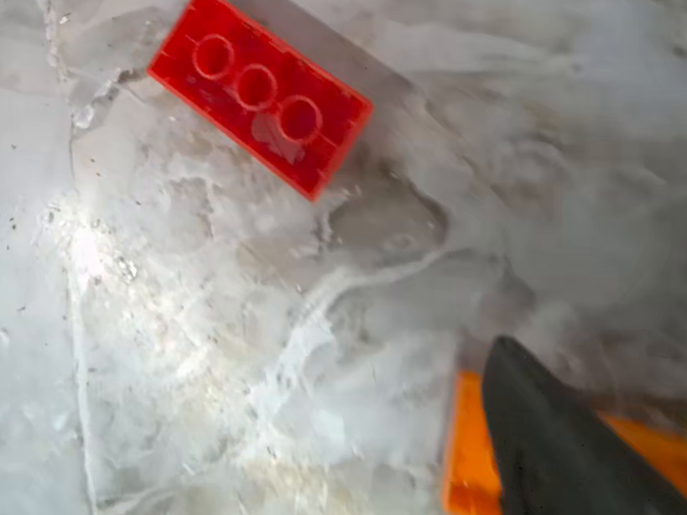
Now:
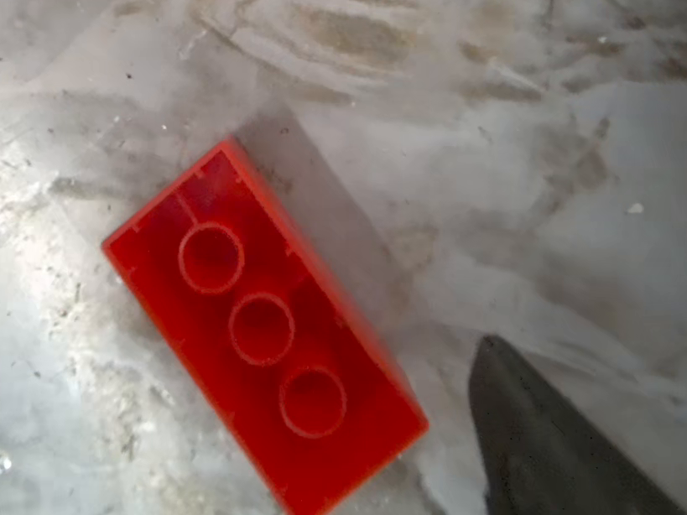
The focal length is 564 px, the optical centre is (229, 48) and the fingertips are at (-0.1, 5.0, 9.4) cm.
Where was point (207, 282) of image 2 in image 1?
[214, 71]
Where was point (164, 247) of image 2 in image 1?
[185, 61]
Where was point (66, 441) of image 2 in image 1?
[167, 241]
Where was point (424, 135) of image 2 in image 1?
out of view
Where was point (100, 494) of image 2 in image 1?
[198, 270]
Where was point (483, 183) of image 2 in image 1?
out of view
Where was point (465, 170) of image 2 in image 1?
out of view
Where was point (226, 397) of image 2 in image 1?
[244, 136]
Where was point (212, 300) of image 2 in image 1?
[220, 80]
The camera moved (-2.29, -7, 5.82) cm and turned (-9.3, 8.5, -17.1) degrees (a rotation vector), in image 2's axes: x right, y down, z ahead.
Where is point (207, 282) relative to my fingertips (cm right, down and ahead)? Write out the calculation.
Match in image 1: (214, 71)
Lens distortion: small
With the camera's turn undone = (214, 71) rotated by (9.3, -8.5, 17.1) degrees = (137, -38)
Disparity in y = -38 − 282 = -320 px
Pixels from centre = -38 − 48 = -86 px
Depth = (focal length × move down − pixels from centre × move ahead) ÷ disparity = (564 × (-7) − (-86) × 5.82) ÷ (-320) = (-3948 − (-500.52)) ÷ (-320) = -3447.48 ÷ (-320) = 10.8 cm
Right of the camera ≈ -0.4 cm
Down from the camera ≈ 4.2 cm
From the fingertips = (right, down, depth) − fingertips = (-0.4, 4.2, 10.8) − (-0.1, 5.0, 9.4) = (-0.3, -0.8, 1.4) cm
Is that point where the fingertips would close? no
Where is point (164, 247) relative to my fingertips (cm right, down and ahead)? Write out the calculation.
Match in image 1: (185, 61)
Lens distortion: small
With the camera's turn undone = (185, 61) rotated by (9.3, -8.5, 17.1) degrees = (111, -57)
Disparity in y = -57 − 247 = -304 px
Pixels from centre = -57 − 48 = -105 px
Depth = (focal length × move down − pixels from centre × move ahead) ÷ disparity = (564 × (-7) − (-105) × 5.82) ÷ (-304) = (-3948 − (-611.1)) ÷ (-304) = -3336.9 ÷ (-304) = 11.0 cm
Right of the camera ≈ -1.3 cm
Down from the camera ≈ 3.6 cm
From the fingertips = (right, down, depth) − fingertips = (-1.3, 3.6, 11.0) − (-0.1, 5.0, 9.4) = (-1.2, -1.4, 1.6) cm
Is that point where the fingertips would close? no
